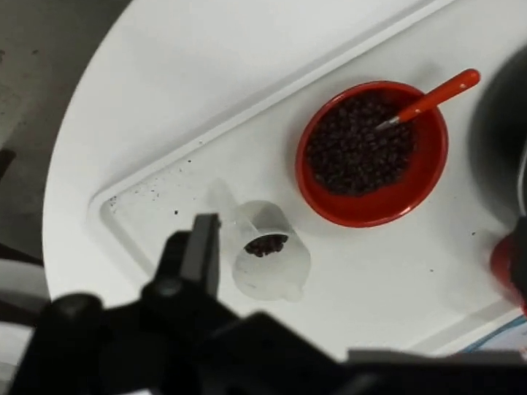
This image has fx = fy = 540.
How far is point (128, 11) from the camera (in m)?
0.502
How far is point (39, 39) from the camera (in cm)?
123.3
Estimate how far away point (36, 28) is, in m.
1.223
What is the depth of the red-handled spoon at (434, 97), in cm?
54.9
